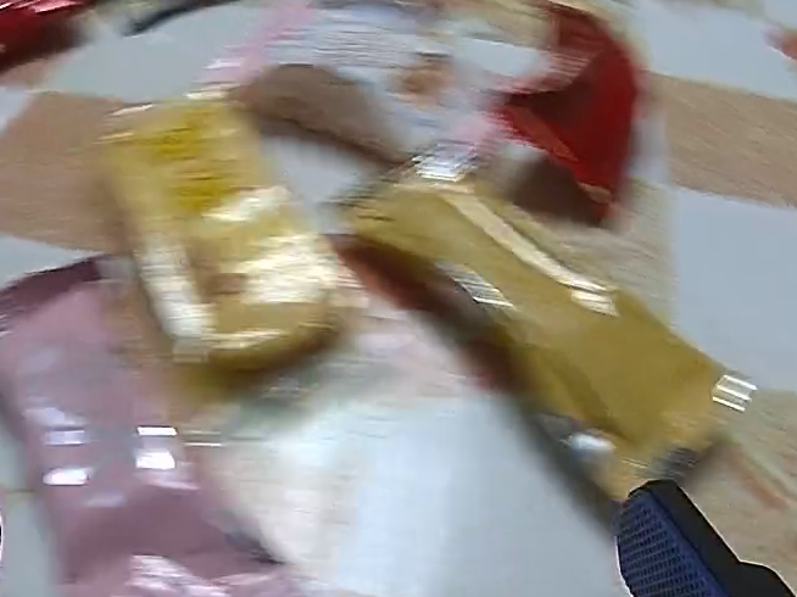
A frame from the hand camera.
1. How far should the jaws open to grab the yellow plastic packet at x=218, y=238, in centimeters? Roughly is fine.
4 cm
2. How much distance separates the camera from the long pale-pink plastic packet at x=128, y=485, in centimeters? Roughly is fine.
13 cm
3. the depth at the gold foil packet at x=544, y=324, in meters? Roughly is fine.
0.15 m
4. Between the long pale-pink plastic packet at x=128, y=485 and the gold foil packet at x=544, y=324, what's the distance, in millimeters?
87 mm
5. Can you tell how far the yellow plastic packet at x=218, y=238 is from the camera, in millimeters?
163 mm
